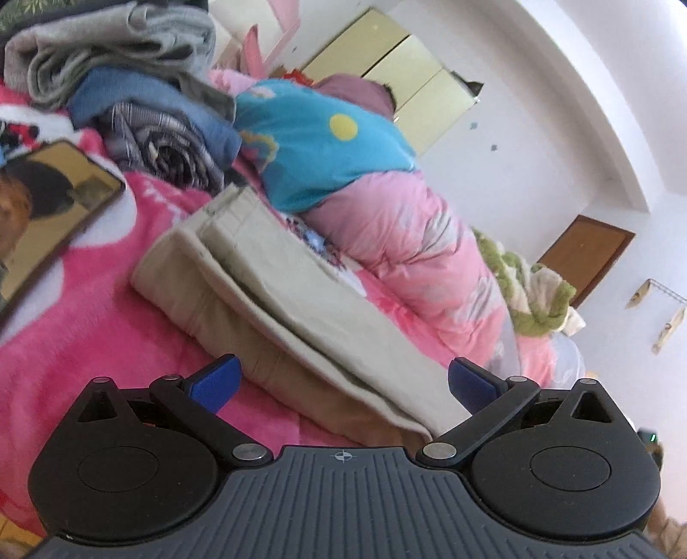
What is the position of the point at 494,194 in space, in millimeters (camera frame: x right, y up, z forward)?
(1358, 802, 2612)

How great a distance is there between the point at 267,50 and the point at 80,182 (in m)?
1.361

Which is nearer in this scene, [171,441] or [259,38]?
[171,441]

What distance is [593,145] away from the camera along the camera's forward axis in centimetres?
227.7

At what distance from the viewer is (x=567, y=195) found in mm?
2573

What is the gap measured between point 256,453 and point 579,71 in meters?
2.921

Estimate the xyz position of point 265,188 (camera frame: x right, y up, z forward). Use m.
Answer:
(-0.133, 0.160, 0.515)

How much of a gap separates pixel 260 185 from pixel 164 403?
19.59 inches

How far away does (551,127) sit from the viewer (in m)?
2.317

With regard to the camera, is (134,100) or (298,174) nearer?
(134,100)

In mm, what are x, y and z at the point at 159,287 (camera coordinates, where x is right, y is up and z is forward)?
(-96, -2, 148)

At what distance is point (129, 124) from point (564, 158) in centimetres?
338.6

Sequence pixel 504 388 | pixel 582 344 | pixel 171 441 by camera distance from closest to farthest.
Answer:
pixel 171 441, pixel 504 388, pixel 582 344

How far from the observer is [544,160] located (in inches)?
97.03

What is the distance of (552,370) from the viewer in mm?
719

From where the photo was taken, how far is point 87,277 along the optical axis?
12.2 centimetres

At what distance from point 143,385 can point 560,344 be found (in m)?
0.965

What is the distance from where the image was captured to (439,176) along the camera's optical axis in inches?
100.01

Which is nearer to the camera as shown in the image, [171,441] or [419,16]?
[171,441]

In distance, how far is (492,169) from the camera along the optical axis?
253.4 cm

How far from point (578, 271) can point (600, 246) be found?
32.6 cm

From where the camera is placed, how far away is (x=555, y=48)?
1.576 meters

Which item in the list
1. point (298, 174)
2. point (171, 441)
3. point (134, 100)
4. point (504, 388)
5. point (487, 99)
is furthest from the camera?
point (487, 99)
